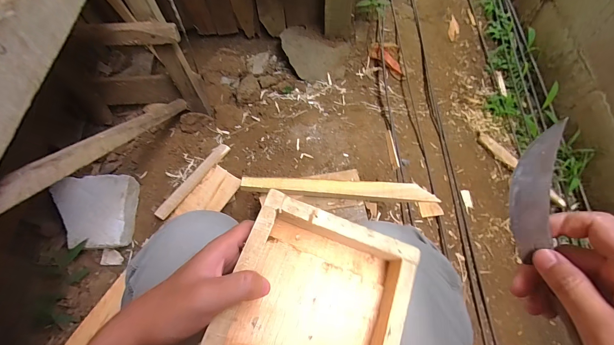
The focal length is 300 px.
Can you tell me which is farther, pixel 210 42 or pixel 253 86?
pixel 210 42

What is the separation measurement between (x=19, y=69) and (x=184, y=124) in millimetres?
620

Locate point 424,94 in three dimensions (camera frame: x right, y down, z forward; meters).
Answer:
(0.426, -0.283, 1.088)

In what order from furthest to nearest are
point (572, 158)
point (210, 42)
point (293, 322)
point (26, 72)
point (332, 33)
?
point (210, 42) → point (332, 33) → point (572, 158) → point (26, 72) → point (293, 322)

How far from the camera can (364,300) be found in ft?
0.921

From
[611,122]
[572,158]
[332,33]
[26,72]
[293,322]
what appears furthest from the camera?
[332,33]

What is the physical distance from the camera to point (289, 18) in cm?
112.4

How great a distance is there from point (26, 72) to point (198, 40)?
0.951 m

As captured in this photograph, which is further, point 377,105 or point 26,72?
point 377,105

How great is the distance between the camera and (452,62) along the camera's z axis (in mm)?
1179

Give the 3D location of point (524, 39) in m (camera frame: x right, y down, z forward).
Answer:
(0.822, -0.503, 1.133)

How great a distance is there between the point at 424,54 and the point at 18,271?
1397mm

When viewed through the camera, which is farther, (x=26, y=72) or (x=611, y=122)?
(x=611, y=122)

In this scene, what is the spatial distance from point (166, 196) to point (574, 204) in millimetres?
1156

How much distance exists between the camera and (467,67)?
3.838ft

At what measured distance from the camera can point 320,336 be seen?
0.267m

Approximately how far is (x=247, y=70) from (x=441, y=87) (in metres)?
0.717

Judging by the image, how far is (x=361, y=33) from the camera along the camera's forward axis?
1.147 metres

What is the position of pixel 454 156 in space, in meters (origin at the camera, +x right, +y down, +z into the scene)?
(0.455, -0.050, 0.926)

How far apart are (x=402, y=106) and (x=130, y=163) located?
3.033 feet

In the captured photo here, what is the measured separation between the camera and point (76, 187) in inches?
32.94

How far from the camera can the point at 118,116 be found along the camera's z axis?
105.5 cm

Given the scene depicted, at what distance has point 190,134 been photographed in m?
0.971
